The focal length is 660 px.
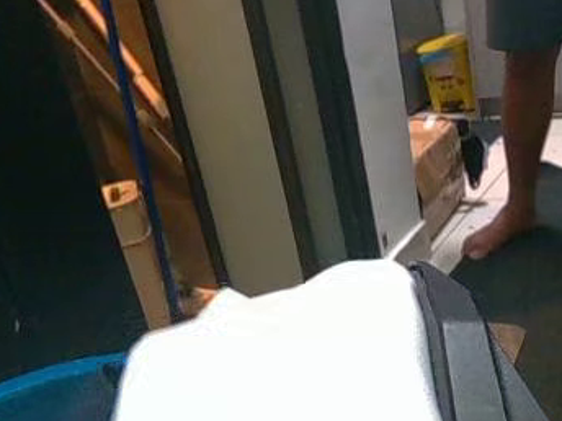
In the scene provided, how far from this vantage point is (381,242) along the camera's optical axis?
4.156ft

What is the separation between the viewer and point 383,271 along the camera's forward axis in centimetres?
9.8

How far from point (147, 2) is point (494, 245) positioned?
839 millimetres

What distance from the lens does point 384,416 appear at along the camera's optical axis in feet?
0.235

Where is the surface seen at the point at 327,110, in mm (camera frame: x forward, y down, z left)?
(1160, -176, -83)

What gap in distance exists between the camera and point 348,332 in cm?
8.4

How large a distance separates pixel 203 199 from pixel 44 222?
2.698ft

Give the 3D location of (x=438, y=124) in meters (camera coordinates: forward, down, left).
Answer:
(1.553, -0.204, -0.377)

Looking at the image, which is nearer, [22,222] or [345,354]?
[345,354]

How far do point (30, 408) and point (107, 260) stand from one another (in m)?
0.151

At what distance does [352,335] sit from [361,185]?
3.730ft

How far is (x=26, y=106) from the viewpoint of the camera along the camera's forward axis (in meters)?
0.451

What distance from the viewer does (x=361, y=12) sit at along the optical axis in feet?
3.883

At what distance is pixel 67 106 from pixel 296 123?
66.3 centimetres

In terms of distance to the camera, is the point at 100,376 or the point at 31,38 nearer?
the point at 100,376

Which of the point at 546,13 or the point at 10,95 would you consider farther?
the point at 546,13

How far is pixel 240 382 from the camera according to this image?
8.2 cm

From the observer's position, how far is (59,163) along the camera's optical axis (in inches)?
18.68

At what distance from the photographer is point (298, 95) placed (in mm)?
1122

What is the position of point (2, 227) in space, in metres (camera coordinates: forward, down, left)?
(0.442, 0.011, 0.178)

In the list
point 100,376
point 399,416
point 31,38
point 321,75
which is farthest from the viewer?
point 321,75

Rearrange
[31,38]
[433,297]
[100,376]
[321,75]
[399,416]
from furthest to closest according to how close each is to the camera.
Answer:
[321,75], [31,38], [100,376], [433,297], [399,416]

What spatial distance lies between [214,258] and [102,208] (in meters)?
0.833
